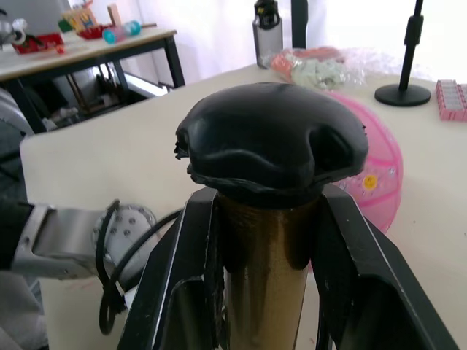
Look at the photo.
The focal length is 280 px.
The black knob has a depth from the camera of 2.3 inches.
The overall length of the black knob works out to 1.8 inches.
